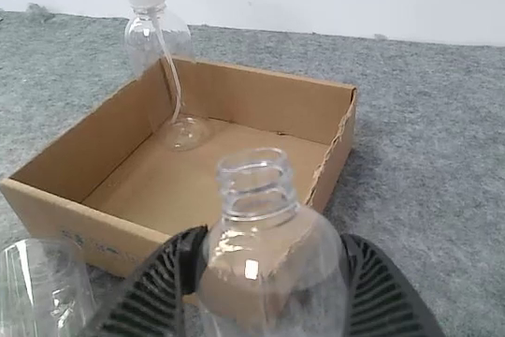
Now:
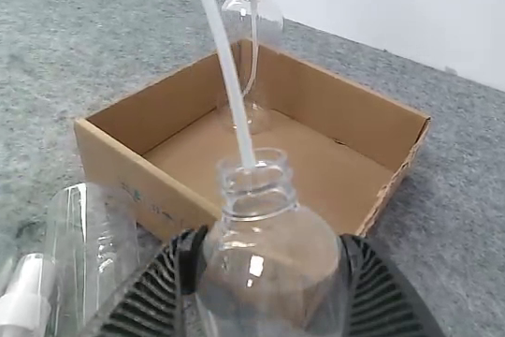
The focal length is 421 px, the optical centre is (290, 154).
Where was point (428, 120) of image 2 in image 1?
[354, 90]
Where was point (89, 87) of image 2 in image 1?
[23, 144]
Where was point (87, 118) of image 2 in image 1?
[10, 176]
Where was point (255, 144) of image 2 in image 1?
[202, 157]
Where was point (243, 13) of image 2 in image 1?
[146, 33]
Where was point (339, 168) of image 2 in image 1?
hidden
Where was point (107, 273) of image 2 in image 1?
[68, 325]
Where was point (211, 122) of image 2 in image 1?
[151, 146]
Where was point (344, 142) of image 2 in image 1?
[286, 132]
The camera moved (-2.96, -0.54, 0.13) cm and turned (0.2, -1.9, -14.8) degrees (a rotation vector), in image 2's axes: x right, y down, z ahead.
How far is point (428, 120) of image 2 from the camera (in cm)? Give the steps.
In image 1: (354, 90)
Lens distortion: small
Without the rotation = (354, 90) rotated by (-0.2, 1.9, 14.8) degrees = (382, 111)
Shift in x = 382 - 428 = -46 px
Pixels from centre = 382 - 290 = 92 px
Depth = (focal length * move right - pixels from centre * move ahead) / shift = (421 * (-2.96) - 92 * 0.13) / (-46) = (-1246.16 - 11.96) / (-46) = -1258.12 / (-46) = 27.4 cm
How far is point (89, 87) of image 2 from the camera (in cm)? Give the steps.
In image 1: (23, 144)
Lens distortion: small
Without the rotation = (23, 144) rotated by (-0.2, 1.9, 14.8) degrees = (53, 81)
Shift in x = 53 - 89 = -36 px
Pixels from centre = 53 - 290 = -237 px
Depth = (focal length * move right - pixels from centre * move ahead) / shift = (421 * (-2.96) - (-237) * 0.13) / (-36) = (-1246.16 - (-30.81)) / (-36) = -1215.35 / (-36) = 33.8 cm
